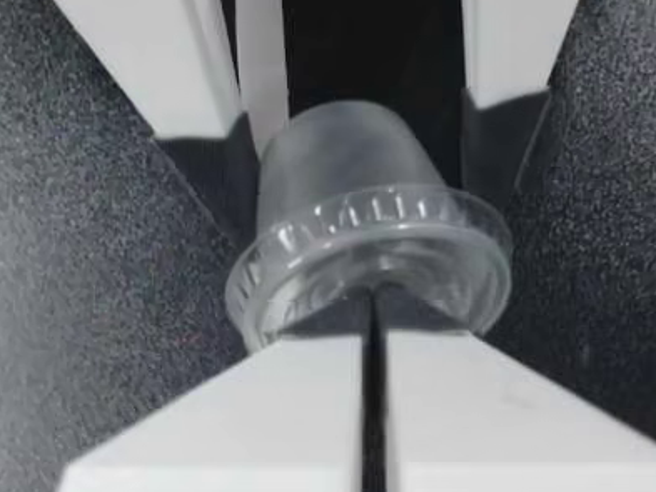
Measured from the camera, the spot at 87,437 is 18 cm away.
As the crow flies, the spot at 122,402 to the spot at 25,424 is 2 cm.
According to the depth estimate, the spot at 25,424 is 19 cm from the camera.
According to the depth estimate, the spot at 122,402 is 19 cm from the camera.
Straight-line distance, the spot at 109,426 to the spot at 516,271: 8 cm.
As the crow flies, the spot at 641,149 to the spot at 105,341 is 10 cm.
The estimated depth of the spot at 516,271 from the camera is 19 cm.
